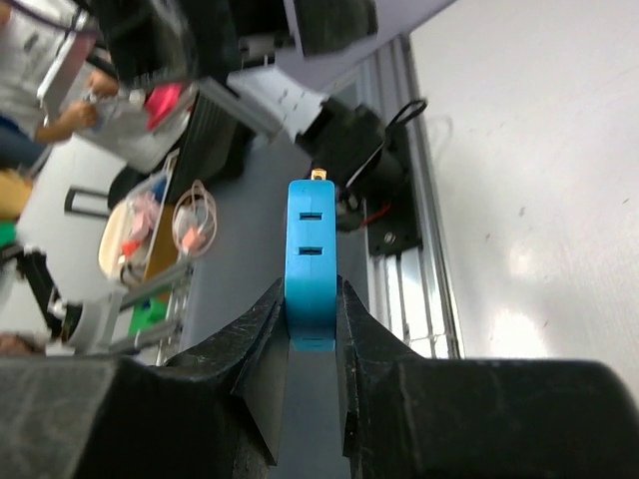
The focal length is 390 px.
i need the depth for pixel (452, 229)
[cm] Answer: I'd say 43.8 centimeters.
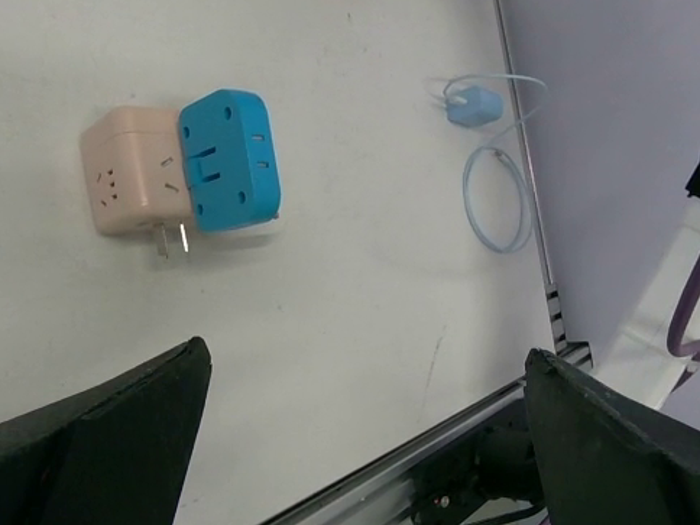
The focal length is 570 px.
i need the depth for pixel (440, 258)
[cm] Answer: I'd say 54.6 centimeters.
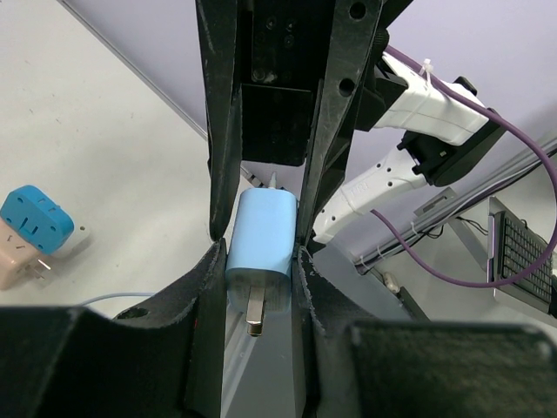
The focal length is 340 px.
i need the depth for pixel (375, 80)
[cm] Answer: I'd say 28.3 centimeters.
